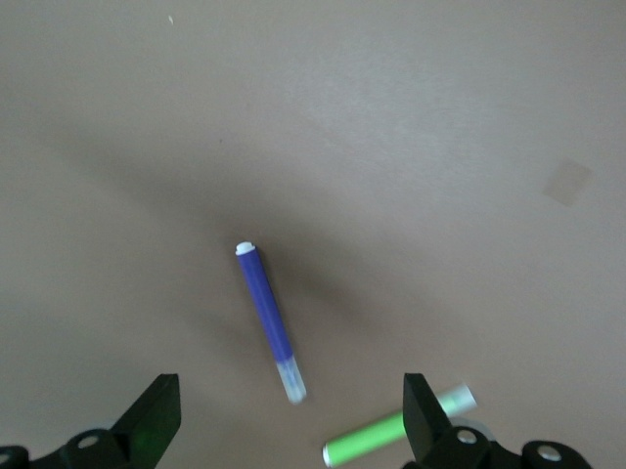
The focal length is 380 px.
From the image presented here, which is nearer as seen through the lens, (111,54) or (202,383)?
(111,54)

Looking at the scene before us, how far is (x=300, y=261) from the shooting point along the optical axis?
28.5 centimetres

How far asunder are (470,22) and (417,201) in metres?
0.122

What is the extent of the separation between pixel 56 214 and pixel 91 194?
0.033 meters

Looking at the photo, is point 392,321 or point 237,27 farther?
point 392,321

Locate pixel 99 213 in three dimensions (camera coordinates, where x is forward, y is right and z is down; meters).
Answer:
(0.283, -0.163, -0.019)

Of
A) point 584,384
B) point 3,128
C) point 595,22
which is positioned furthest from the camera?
point 584,384

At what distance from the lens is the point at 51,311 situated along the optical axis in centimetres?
30.1

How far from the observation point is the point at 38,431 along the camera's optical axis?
0.325 m

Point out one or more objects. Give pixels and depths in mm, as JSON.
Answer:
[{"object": "purple pen", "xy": [266, 318], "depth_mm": 287}, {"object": "green pen", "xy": [391, 439], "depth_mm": 303}]

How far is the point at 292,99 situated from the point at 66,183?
180 millimetres

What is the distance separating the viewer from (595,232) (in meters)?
0.272

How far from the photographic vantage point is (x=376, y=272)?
11.20 inches

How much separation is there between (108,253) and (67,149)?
8.1cm

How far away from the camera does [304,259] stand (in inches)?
11.21

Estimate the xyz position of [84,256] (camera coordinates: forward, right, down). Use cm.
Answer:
(29.1, -17.9, 1.4)

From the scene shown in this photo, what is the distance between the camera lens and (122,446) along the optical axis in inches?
4.34

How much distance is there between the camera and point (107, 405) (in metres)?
0.317
